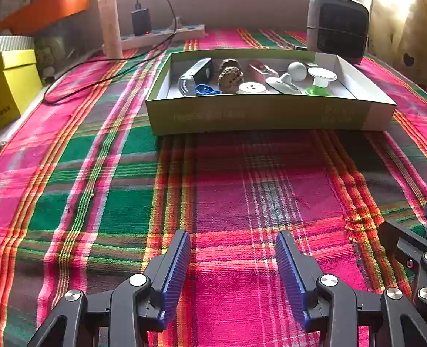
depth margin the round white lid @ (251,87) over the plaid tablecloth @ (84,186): 50 mm
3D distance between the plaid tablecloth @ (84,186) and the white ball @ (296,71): 270 mm
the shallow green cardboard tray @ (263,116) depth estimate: 185 mm
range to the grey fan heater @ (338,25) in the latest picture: 295 mm
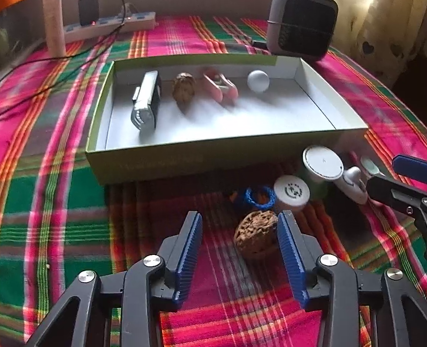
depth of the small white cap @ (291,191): 150 mm
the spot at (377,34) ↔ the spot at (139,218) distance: 899 mm
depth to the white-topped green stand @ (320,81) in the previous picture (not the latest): 221 mm
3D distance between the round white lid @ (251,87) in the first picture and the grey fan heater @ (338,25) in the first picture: 261 mm
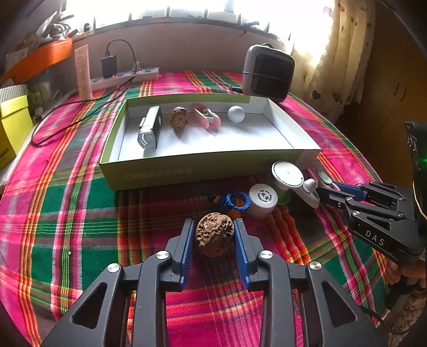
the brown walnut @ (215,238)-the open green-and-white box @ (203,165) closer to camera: The brown walnut
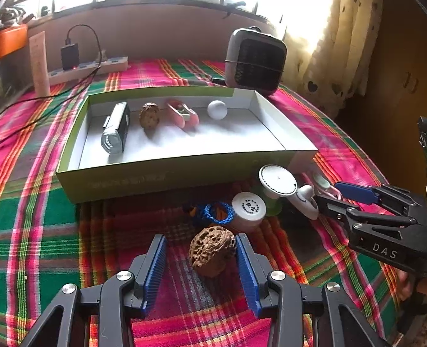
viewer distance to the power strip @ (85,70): 332 mm
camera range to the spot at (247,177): 175 mm
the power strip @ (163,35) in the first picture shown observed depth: 451 mm
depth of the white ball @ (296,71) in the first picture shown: 258 mm
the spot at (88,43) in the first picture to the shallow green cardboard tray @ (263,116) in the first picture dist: 664 mm
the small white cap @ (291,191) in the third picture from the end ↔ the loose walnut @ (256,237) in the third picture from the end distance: 47 mm
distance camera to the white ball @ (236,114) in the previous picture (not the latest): 232 mm
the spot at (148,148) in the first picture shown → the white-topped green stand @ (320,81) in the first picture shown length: 194 mm
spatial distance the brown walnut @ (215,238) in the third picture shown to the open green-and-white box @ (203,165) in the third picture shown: 67 mm
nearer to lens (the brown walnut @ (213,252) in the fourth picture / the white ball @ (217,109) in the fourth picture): The brown walnut
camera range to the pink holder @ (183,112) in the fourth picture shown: 226 mm
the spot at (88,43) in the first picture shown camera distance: 544 mm
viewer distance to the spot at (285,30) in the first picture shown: 576 mm
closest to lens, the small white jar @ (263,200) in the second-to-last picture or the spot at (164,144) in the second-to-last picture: The small white jar @ (263,200) in the second-to-last picture
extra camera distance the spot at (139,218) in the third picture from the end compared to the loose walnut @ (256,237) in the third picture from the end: 28 mm
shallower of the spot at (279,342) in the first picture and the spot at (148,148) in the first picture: The spot at (279,342) in the first picture
